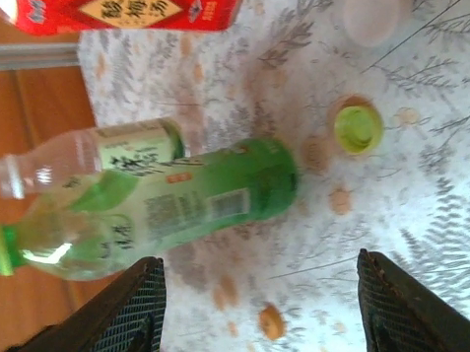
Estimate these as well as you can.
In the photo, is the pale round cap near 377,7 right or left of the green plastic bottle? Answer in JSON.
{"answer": "right"}
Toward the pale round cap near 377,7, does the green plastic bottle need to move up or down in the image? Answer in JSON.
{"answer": "up"}
